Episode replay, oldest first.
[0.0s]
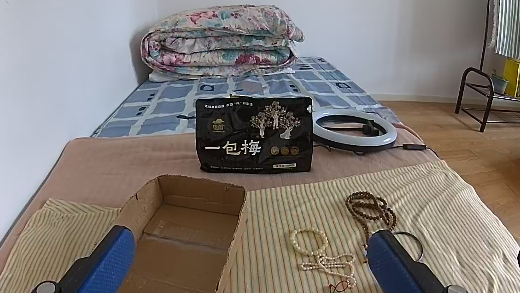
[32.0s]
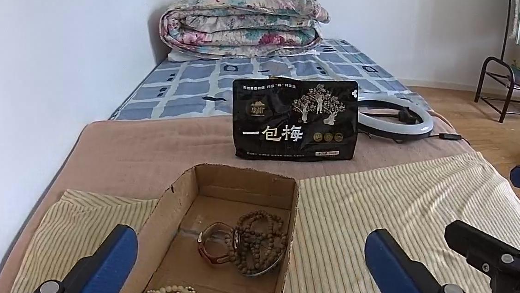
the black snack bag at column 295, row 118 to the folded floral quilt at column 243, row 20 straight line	80.3 centimeters.
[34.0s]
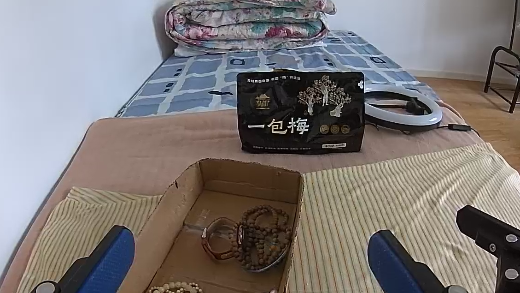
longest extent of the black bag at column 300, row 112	23.5 centimeters.
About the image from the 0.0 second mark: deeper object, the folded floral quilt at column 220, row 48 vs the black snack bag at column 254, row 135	The folded floral quilt.
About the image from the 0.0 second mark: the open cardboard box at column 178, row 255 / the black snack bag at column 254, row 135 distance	28.1 centimeters.
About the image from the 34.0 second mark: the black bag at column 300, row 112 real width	15.1 centimeters.
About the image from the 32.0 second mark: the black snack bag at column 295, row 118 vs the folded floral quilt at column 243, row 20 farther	The folded floral quilt.
